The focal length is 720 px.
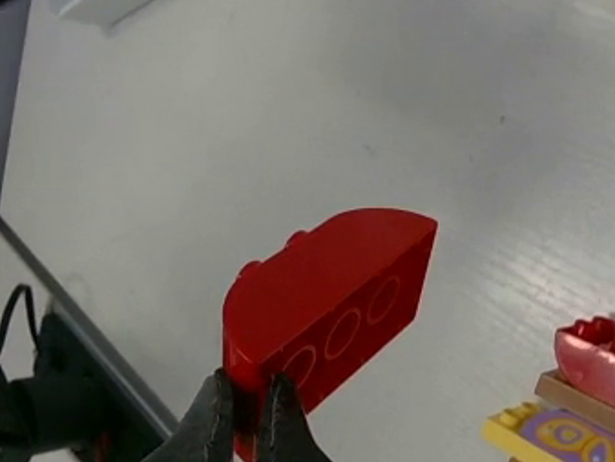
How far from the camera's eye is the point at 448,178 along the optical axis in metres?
0.34

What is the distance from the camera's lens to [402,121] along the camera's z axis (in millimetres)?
362

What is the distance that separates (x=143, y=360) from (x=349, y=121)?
0.26 metres

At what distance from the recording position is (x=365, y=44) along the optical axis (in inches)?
14.89

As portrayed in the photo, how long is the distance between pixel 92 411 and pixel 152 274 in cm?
12.5

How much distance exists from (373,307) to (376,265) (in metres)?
0.01

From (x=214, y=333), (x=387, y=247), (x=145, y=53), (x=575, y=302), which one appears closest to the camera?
(x=387, y=247)

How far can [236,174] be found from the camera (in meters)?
0.45

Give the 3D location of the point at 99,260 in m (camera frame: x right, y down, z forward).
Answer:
(-0.171, 0.024, 0.582)

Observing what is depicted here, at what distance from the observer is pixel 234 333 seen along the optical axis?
5.55 inches

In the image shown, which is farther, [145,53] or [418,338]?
[145,53]

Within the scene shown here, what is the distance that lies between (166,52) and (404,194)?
0.23 metres

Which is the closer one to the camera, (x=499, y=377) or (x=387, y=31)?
(x=499, y=377)

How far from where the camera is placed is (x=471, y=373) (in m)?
0.33

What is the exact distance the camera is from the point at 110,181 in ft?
1.86

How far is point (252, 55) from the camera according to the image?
0.44m

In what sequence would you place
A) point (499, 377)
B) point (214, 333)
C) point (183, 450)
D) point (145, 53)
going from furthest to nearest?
point (145, 53) → point (214, 333) → point (499, 377) → point (183, 450)

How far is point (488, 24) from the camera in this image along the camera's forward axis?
0.33 m

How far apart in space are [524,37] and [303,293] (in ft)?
0.70

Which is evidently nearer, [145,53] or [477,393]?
[477,393]

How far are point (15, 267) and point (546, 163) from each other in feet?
1.77

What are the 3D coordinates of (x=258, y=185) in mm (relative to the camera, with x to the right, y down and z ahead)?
(-30, -27, 440)

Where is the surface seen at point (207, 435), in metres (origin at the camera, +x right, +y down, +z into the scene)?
(-0.015, 0.030, 0.102)
